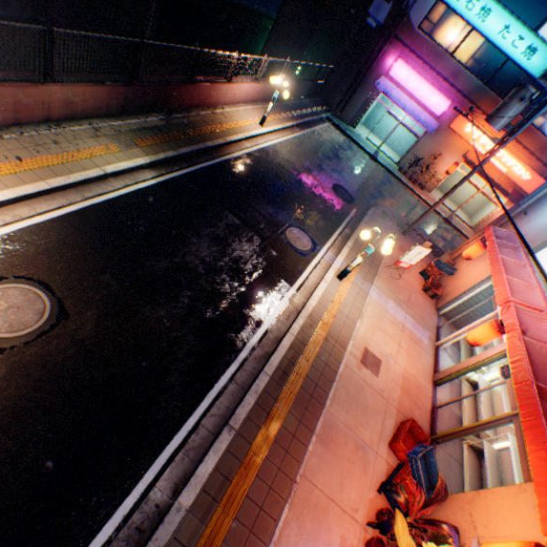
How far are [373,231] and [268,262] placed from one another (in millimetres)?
6843

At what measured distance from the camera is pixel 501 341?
8278 millimetres

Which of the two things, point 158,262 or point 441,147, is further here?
point 441,147

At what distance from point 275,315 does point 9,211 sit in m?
6.20

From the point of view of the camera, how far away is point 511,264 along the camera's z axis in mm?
9019

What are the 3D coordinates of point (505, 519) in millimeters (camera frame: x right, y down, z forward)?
(3963, 4196, 5056)

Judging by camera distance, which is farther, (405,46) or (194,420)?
(405,46)

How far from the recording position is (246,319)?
304 inches

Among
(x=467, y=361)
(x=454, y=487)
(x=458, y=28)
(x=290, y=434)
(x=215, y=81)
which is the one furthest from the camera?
(x=458, y=28)

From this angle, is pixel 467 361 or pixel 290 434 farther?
pixel 467 361

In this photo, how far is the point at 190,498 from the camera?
15.8 feet

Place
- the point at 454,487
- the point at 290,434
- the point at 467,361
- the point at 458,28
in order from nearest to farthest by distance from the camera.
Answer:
1. the point at 290,434
2. the point at 454,487
3. the point at 467,361
4. the point at 458,28

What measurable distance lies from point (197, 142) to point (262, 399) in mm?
9071

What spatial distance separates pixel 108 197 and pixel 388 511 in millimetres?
9472

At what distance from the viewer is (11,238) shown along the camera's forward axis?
6.16 m

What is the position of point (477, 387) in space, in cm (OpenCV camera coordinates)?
(698, 387, 1014)

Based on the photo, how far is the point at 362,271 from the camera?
11.4 m

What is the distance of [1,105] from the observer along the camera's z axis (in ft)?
22.9

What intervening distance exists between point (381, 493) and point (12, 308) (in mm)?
7948

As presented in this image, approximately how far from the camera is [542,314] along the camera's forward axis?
7.00 metres

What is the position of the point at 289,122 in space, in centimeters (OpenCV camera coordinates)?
(95, -846, 1708)

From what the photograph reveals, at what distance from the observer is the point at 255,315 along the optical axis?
7918 millimetres

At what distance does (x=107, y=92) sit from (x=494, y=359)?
1311 cm
